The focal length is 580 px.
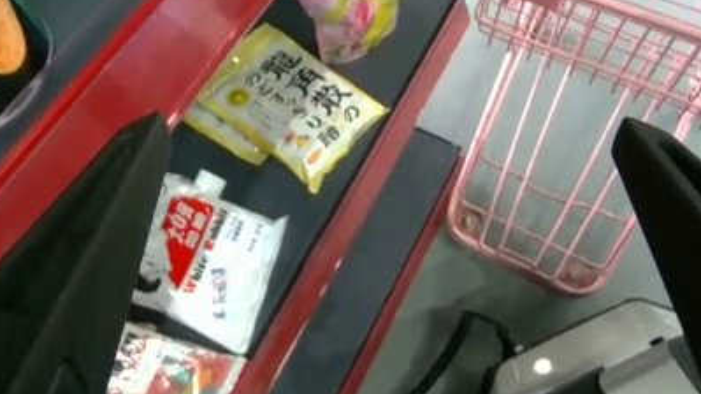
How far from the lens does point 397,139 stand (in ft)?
2.24

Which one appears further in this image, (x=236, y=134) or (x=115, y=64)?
(x=236, y=134)

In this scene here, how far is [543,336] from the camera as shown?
1.03 metres

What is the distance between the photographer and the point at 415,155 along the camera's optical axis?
3.544 feet

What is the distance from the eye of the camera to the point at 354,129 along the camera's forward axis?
641 mm

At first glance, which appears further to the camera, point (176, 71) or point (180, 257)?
point (180, 257)

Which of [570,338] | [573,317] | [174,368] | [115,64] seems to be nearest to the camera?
[115,64]

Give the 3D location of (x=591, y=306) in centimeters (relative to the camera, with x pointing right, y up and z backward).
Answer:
(42.3, -19.2, -102.5)

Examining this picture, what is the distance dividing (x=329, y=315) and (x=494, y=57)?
0.62 metres

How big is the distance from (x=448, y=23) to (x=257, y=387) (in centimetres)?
48.4

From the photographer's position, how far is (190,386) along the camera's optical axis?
0.55 meters

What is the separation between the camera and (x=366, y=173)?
643 millimetres

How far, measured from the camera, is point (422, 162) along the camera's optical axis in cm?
107.5

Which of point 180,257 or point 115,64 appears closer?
point 115,64

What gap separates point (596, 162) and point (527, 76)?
0.712 feet

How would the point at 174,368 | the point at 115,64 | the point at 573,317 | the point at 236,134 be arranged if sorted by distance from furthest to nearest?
the point at 573,317
the point at 236,134
the point at 174,368
the point at 115,64

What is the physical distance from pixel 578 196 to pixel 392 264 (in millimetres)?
366

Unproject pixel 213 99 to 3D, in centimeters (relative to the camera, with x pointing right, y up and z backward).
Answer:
(-15.4, 11.0, -65.1)

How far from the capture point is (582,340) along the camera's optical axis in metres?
0.86

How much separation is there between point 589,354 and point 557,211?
290mm

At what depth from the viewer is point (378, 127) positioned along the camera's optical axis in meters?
0.66

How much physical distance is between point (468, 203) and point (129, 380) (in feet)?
2.19

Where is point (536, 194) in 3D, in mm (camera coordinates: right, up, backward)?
(343, 5, -1063)
